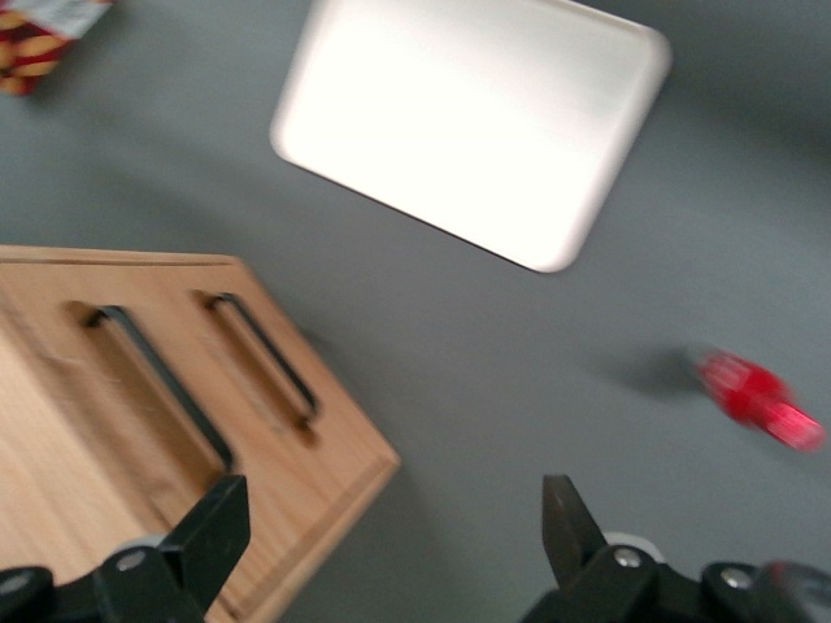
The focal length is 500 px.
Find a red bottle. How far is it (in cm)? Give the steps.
Pixel: (748, 392)
Opposite edges: (744, 425), (771, 372)
Size in the image = √((771 - 744)² + (425 - 372)²) = 59 px
Real size ≈ 5.2 cm
Depth = focal length × real size / size in the image = 500 × 5.2 / 59 = 44.1 cm
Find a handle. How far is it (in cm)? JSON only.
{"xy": [108, 312], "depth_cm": 38.6}
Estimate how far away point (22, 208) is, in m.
0.717
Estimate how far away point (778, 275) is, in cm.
49.4
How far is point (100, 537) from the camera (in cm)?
31.0
